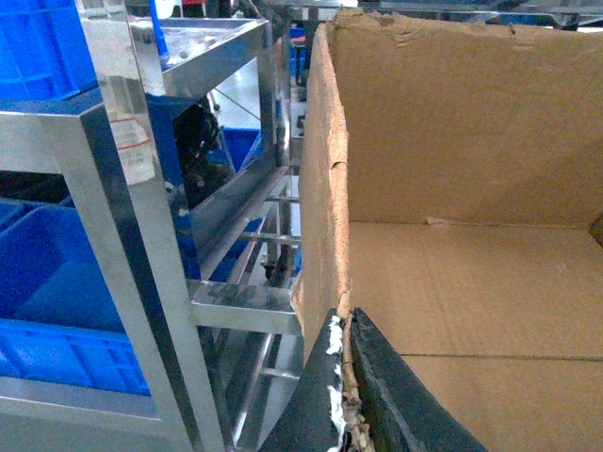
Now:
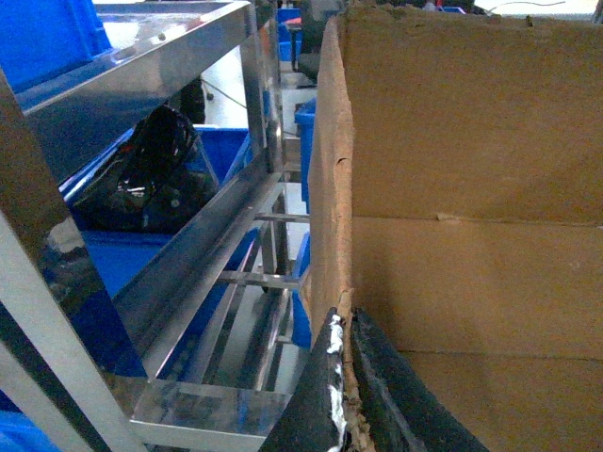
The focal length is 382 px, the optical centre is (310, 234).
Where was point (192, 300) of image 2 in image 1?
[224, 243]
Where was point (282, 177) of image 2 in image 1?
[288, 171]
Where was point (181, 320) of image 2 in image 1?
[217, 254]
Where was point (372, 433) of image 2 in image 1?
on the gripper
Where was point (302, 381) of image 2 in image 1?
on the gripper
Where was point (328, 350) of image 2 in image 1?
on the gripper
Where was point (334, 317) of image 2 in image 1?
on the gripper
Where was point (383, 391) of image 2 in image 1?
on the gripper
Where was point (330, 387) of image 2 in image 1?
on the gripper
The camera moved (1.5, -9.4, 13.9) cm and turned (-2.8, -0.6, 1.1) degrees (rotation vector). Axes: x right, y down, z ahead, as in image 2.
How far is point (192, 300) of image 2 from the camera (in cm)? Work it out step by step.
Match in image 1: (224, 243)
Lens distortion: small
Corrected for the turn = (224, 243) rotated by (2.8, 0.6, -1.1) degrees = (228, 226)
Parallax in y = 226 - 300 = -74 px
Pixels from centre = 226 - 234 = -8 px
Depth = (focal length * move down - pixels from centre * move ahead) / parallax = (382 * (-9.4) - (-8) * 13.9) / (-74) = (-3590.8 - (-111.2)) / (-74) = -3479.6 / (-74) = 47.0 cm
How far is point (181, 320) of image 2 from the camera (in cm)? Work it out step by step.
Match in image 1: (217, 254)
Lens distortion: small
Corrected for the turn = (217, 254) rotated by (2.8, 0.6, -1.1) degrees = (222, 237)
Parallax in y = 237 - 320 = -83 px
Pixels from centre = 237 - 234 = 3 px
Depth = (focal length * move down - pixels from centre * move ahead) / parallax = (382 * (-9.4) - 3 * 13.9) / (-83) = (-3590.8 - 41.7) / (-83) = -3632.5 / (-83) = 43.8 cm
